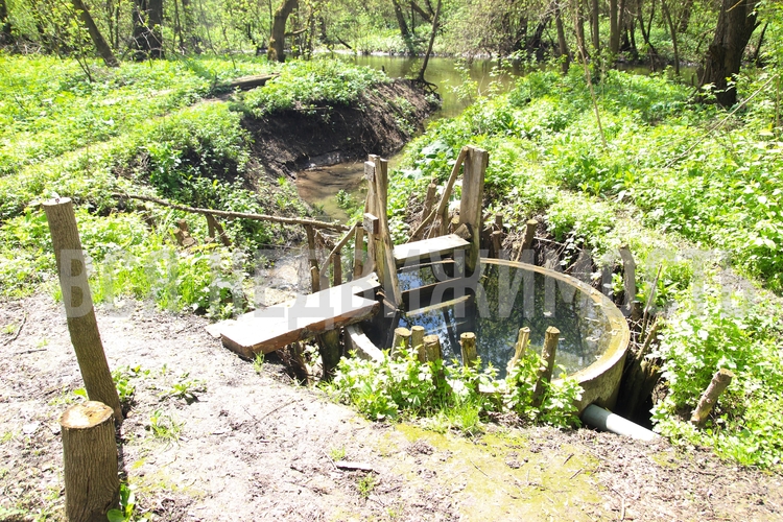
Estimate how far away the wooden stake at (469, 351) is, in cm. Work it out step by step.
Edges: (467, 332), (470, 366)
Actual size ≈ 27.6 cm
Size in the image = √((470 − 467)² + (366 − 332)²) = 34 px
Focal length ≈ 530 px
Depth = focal length × actual size / size in the image = 530 × 27.6 / 34 = 430.2 cm
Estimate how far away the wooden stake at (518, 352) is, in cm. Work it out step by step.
Edges: (524, 326), (509, 372)
Actual size ≈ 39.8 cm
Size in the image = √((524 − 509)² + (372 − 326)²) = 48 px
Depth = focal length × actual size / size in the image = 530 × 39.8 / 48 = 439.5 cm
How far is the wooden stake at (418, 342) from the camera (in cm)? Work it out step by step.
Edges: (420, 325), (420, 362)
Actual size ≈ 29.5 cm
Size in the image = 362 − 325 = 37 px
Depth = focal length × actual size / size in the image = 530 × 29.5 / 37 = 422.6 cm
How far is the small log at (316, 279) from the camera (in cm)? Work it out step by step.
Edges: (314, 266), (315, 292)
Actual size ≈ 33.0 cm
Size in the image = √((315 − 314)² + (292 − 266)²) = 26 px
Depth = focal length × actual size / size in the image = 530 × 33.0 / 26 = 672.7 cm
